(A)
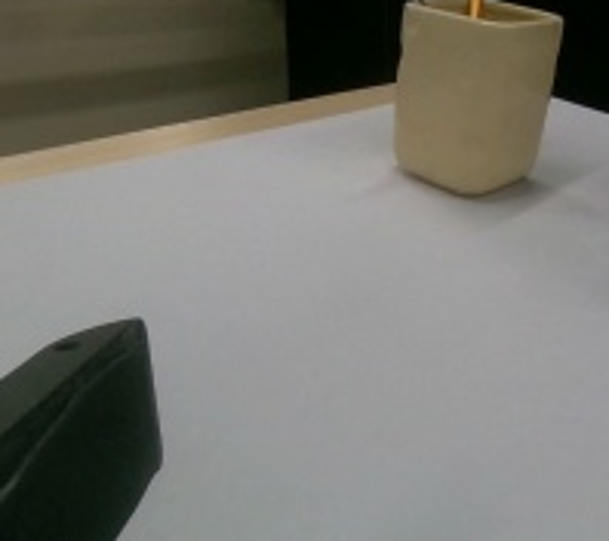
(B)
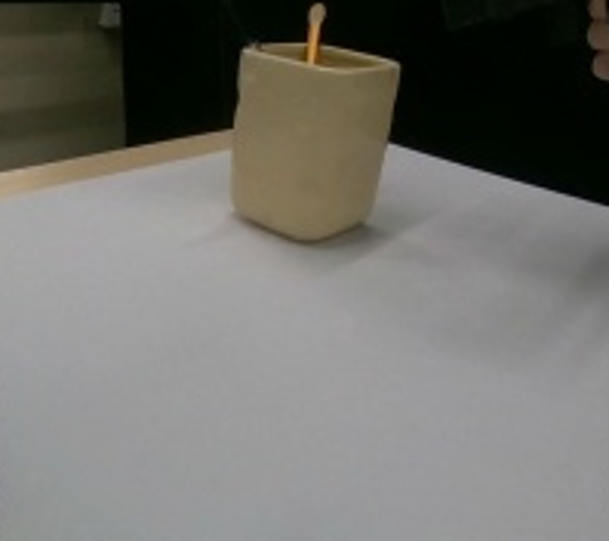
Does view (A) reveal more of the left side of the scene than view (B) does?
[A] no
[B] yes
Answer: B
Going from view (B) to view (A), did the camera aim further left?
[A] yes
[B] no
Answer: A
